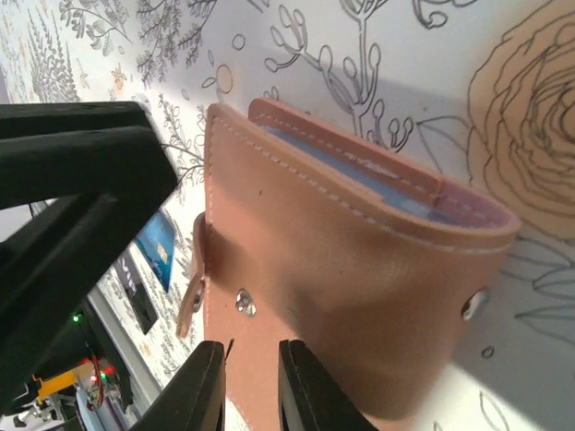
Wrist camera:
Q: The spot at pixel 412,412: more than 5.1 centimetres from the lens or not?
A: yes
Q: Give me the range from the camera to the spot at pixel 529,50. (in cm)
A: 6.5 centimetres or so.
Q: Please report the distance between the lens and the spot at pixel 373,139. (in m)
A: It's about 0.091 metres away.
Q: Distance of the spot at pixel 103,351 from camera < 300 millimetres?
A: no
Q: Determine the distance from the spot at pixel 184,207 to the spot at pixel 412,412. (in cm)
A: About 12.1 centimetres.
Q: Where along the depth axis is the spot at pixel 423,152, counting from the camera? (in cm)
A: It's about 8.2 centimetres away.
